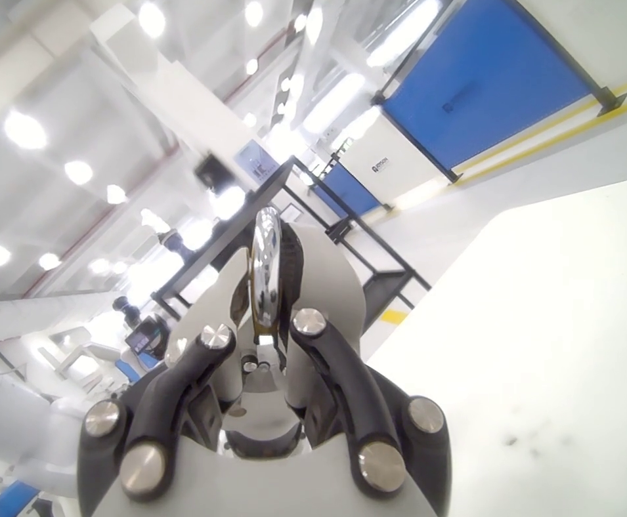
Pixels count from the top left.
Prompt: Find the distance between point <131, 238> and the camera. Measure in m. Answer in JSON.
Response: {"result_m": 4.46}

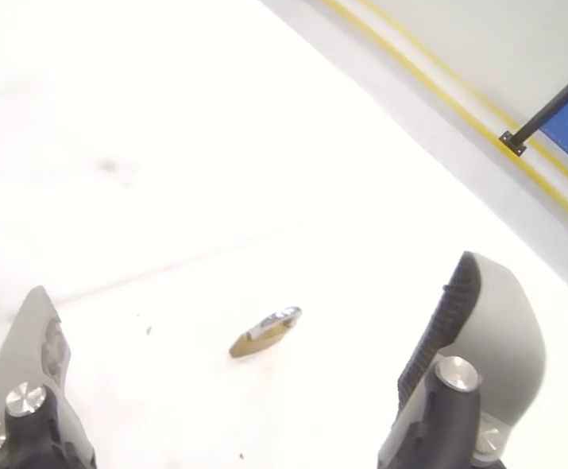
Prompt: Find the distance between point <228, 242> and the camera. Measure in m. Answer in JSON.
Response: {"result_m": 0.33}

